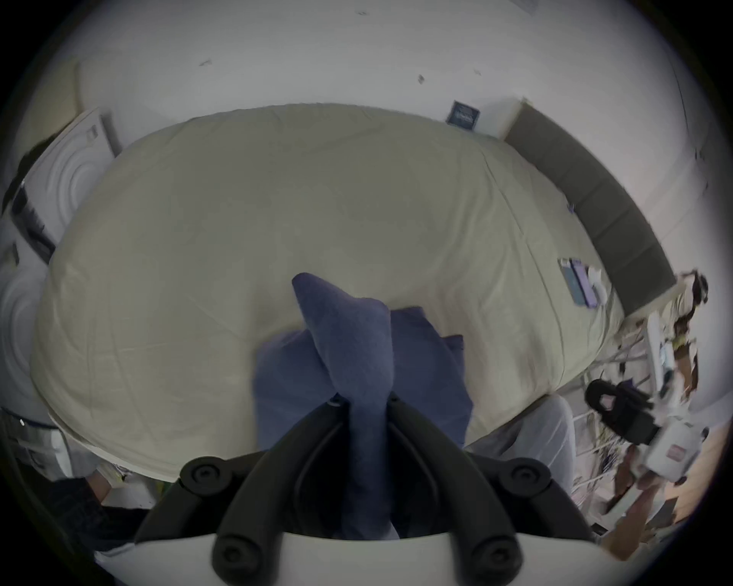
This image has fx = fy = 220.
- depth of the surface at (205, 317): 8.9 in
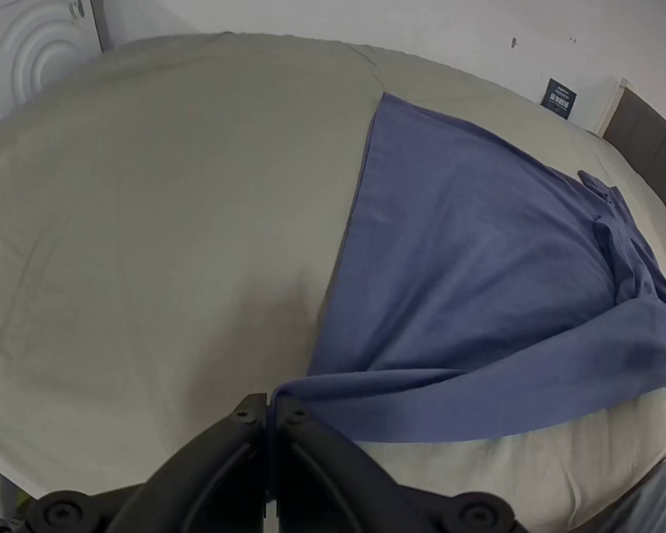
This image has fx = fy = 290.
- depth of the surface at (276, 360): 6.5 in
